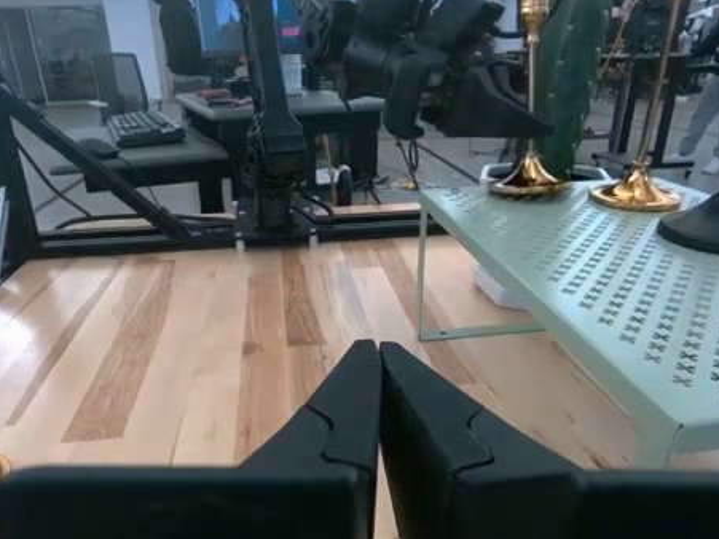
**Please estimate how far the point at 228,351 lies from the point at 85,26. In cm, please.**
The distance of the point at 228,351 from the point at 85,26 is about 447.9 centimeters.

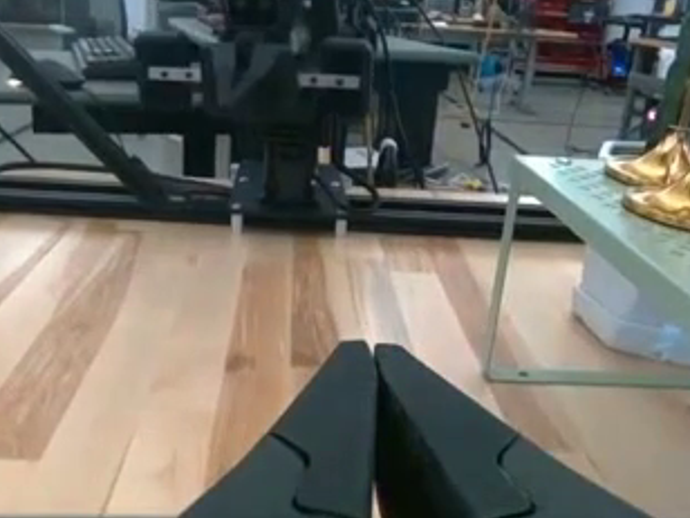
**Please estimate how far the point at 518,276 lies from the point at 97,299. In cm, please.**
The distance of the point at 518,276 from the point at 97,299 is about 37.0 centimeters.

